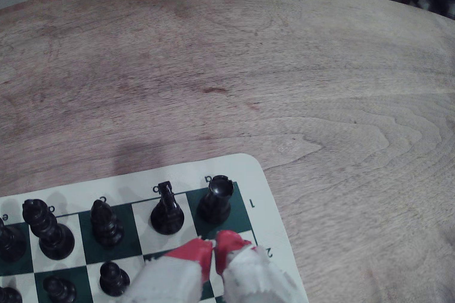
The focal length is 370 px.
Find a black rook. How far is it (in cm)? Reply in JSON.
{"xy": [217, 200], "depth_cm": 22.9}
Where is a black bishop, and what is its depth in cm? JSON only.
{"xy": [105, 222], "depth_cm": 21.2}
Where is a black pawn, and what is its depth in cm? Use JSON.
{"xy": [113, 278], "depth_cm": 19.9}
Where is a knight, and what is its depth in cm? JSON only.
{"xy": [166, 211], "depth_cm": 22.9}
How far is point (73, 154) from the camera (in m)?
0.27
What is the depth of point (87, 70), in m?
0.32
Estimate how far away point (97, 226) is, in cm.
21.4
